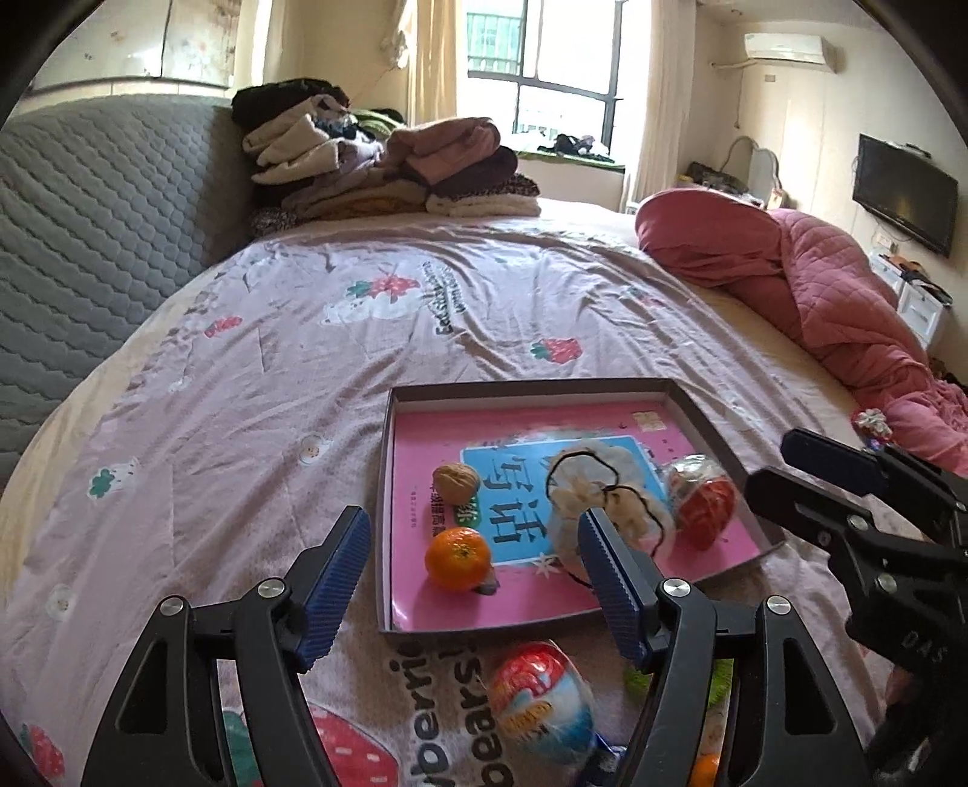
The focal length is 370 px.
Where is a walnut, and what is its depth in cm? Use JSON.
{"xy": [455, 482], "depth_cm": 26.4}
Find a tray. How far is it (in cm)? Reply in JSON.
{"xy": [492, 427], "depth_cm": 34.6}
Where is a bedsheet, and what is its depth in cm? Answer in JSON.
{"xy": [189, 493], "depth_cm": 24.8}
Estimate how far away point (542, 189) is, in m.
2.457
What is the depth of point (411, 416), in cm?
34.9
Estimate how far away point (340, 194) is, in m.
1.007
